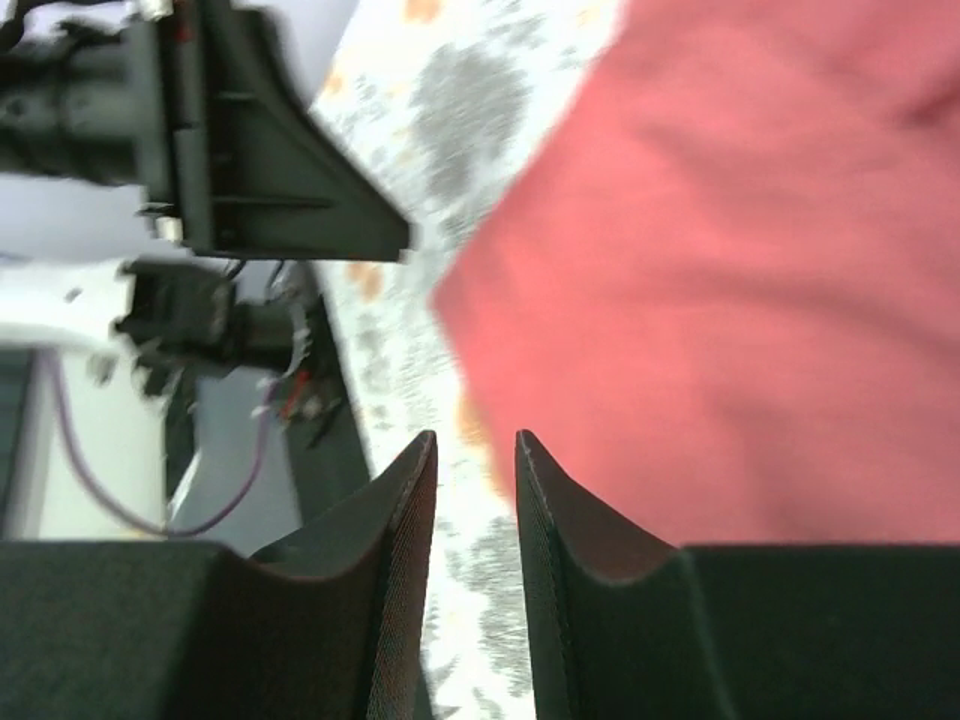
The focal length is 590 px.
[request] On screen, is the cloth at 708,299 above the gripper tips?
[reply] Yes.
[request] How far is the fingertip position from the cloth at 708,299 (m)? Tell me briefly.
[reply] Around 0.124 metres to the cloth at 708,299.
